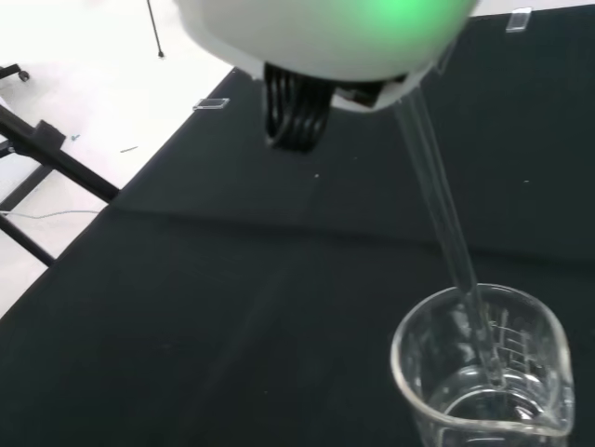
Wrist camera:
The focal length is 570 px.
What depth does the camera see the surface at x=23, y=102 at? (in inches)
123.3 in
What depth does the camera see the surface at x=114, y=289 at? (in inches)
19.3 in
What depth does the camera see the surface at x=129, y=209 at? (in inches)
22.7 in
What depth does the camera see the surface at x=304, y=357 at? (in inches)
14.8 in
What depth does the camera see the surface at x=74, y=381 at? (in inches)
16.8 in
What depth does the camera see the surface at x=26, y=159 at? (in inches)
96.0 in
